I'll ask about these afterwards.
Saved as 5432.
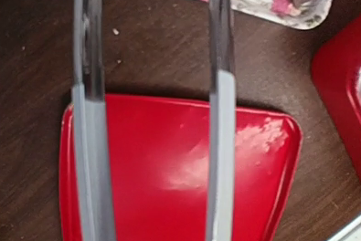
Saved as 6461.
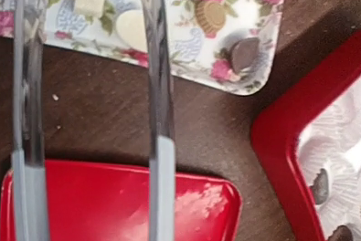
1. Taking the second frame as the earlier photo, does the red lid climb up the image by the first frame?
yes
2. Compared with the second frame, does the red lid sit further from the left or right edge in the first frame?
left
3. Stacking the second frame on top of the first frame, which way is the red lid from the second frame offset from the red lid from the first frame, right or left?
left
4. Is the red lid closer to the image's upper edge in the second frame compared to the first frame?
no
